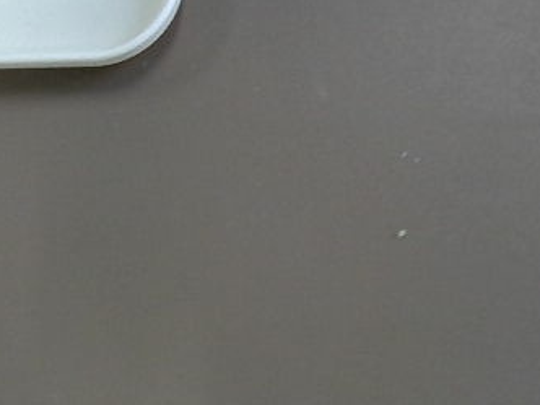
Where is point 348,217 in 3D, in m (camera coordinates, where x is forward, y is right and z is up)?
(0.273, 0.029, -0.005)

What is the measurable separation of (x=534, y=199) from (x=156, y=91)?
0.481 feet

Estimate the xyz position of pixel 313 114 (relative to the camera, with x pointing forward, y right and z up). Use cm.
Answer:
(28.4, 1.6, 3.3)

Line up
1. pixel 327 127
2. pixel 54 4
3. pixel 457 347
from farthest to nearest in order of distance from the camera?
pixel 54 4, pixel 327 127, pixel 457 347

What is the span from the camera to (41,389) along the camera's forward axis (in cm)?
27.8

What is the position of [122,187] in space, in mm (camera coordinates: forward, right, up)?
(290, -56, 5)

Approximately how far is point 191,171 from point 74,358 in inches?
3.25

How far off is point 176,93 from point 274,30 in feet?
0.147

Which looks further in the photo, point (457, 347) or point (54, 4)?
point (54, 4)

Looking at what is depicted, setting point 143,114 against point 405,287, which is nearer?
point 405,287

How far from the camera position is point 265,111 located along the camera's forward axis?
0.941ft

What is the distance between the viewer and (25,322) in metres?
0.285

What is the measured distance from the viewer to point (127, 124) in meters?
0.295

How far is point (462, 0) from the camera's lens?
0.930ft

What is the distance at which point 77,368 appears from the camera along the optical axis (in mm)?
278

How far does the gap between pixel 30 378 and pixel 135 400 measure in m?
0.042

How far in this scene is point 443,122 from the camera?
10.81 inches

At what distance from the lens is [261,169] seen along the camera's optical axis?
282mm

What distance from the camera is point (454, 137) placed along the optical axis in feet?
0.895

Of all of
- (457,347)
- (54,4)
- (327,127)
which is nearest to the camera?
(457,347)

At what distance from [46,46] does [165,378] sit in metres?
0.140

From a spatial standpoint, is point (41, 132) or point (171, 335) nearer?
point (171, 335)

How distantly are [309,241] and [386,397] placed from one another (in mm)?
62
